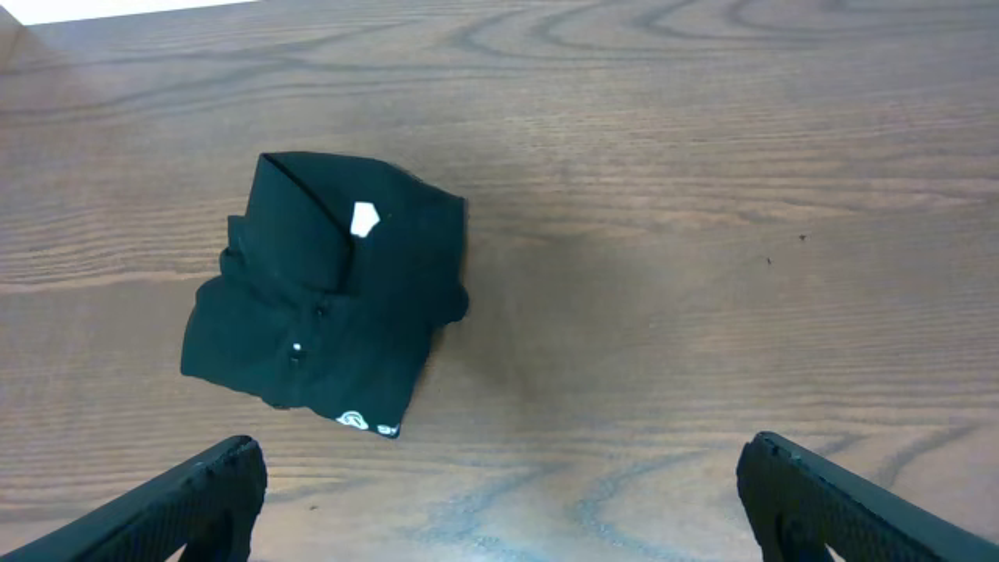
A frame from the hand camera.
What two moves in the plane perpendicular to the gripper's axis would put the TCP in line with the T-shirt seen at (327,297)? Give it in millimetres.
The gripper should go 130 millimetres to the left and 104 millimetres down.
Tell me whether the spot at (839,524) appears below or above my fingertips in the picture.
In the picture, the spot at (839,524) is below the fingertips.
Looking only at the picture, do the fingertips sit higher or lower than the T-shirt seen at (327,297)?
In the picture, the fingertips appear lower than the T-shirt seen at (327,297).
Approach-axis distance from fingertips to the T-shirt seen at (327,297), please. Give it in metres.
About 0.261 metres along the axis.
